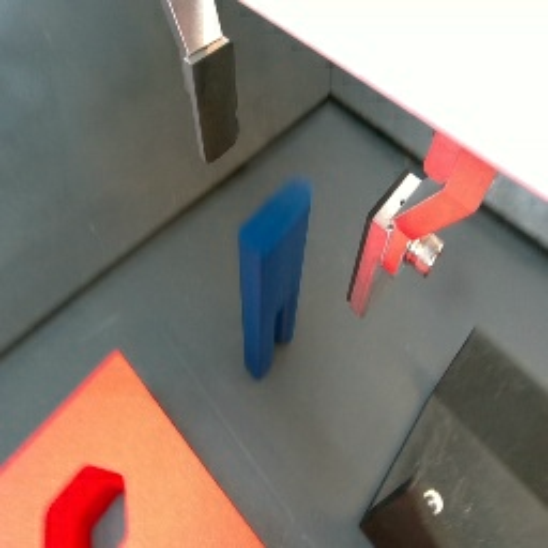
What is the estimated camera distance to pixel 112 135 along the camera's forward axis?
0.244 m

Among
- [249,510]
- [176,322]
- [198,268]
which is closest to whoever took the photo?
[249,510]

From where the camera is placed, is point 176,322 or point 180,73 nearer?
point 176,322

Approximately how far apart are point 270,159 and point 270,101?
4.1 centimetres

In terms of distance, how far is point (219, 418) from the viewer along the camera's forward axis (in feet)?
0.682

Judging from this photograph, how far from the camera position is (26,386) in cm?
21.4

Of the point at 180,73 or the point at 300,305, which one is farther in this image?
the point at 180,73

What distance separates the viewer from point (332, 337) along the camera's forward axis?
0.770 ft

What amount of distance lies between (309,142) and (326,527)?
0.253 m

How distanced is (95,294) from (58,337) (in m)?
0.032

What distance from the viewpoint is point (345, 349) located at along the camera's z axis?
0.231m

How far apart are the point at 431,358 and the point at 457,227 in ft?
0.343

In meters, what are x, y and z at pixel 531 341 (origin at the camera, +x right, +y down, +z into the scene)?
(0.189, 0.036, 0.237)

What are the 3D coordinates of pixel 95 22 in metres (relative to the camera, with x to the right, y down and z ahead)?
(-0.122, -0.134, 0.235)

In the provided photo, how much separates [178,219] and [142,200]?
3.3cm

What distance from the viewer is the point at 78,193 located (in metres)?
0.235

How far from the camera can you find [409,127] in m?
0.316

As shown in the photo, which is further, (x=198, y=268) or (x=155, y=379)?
(x=198, y=268)

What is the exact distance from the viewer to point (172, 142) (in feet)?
0.880

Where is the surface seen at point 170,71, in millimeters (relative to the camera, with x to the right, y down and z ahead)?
(-77, -121, 264)

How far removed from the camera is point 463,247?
275 mm

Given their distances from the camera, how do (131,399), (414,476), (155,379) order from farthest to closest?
1. (155,379)
2. (131,399)
3. (414,476)

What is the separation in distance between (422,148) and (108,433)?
30.4 centimetres
